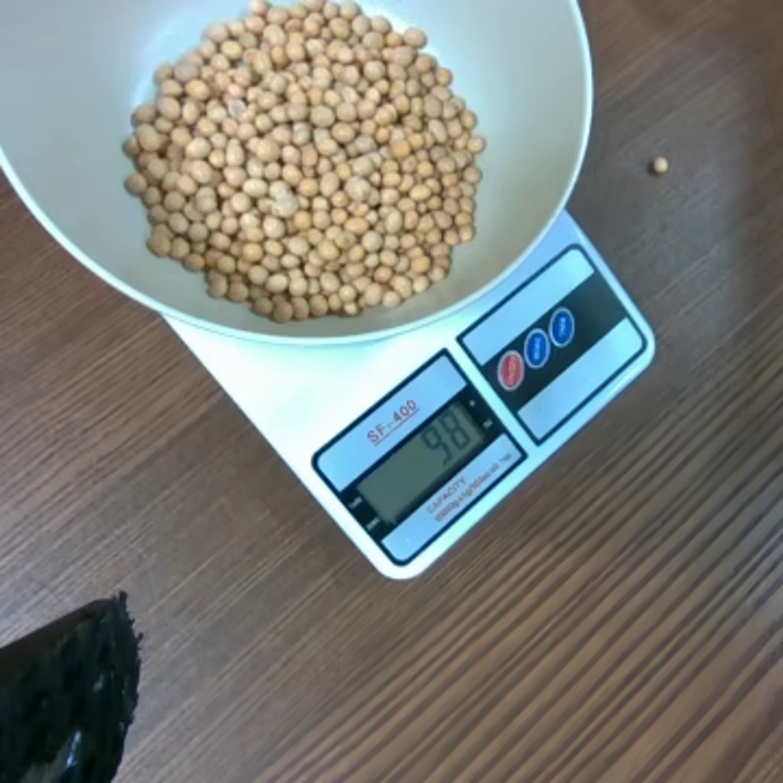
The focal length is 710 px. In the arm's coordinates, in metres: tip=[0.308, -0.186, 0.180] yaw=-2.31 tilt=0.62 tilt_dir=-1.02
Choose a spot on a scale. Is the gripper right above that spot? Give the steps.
Scale: pixel (414, 423)
Where the gripper would land: (385, 546)
Gap right in the picture: about 0.009 m
Gap up in the picture: about 0.046 m
Picture right, in the arm's axes = (cos(yaw), sin(yaw)) = (cos(-2.31), sin(-2.31)) = (-0.674, -0.739)
Picture up, in the arm's axes = (-sin(yaw), cos(yaw)) = (0.739, -0.674)
Move = gap right * picture right + gap up * picture up = 0.009 * (-0.674, -0.739) + 0.046 * (0.739, -0.674) = (0.028, -0.038) m
Goal = tip + move = (0.308, -0.186) + (0.028, -0.038) = (0.336, -0.224) m
Length of the move = sqrt(0.028^2 + (-0.038)^2) = 0.047 m
Lined up (within 0.02 m)? 0.047 >= 0.02, so no
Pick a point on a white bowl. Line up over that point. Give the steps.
White bowl: pixel (66, 55)
Where the gripper would land: (385, 546)
Gap right in the picture: about -0.102 m
Gap up in the picture: about 0.147 m
Picture right, in the arm's axes = (cos(yaw), sin(yaw)) = (cos(-2.31), sin(-2.31)) = (-0.674, -0.739)
Picture up, in the arm's axes = (-sin(yaw), cos(yaw)) = (0.739, -0.674)
Move = gap right * picture right + gap up * picture up = -0.102 * (-0.674, -0.739) + 0.147 * (0.739, -0.674) = (0.177, -0.024) m
Goal = tip + move = (0.308, -0.186) + (0.177, -0.024) = (0.485, -0.210) m
Length of the move = sqrt(0.177^2 + (-0.024)^2) = 0.179 m
Lined up to begin with (within 0.02 m)? 0.179 >= 0.02, so no
